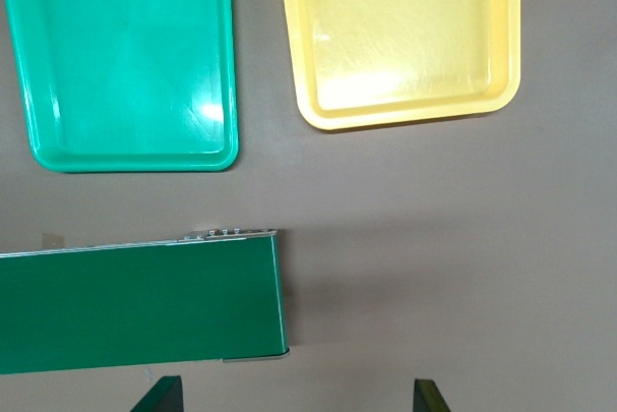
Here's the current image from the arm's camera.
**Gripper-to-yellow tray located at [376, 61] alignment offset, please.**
Pointing the fingers straight at the yellow tray located at [376, 61] calls for a shift of 7.4cm right and 24.6cm up.

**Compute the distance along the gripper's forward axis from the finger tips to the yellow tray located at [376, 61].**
Along where the gripper points, the separation between its tips and the yellow tray located at [376, 61] is 34.5cm.

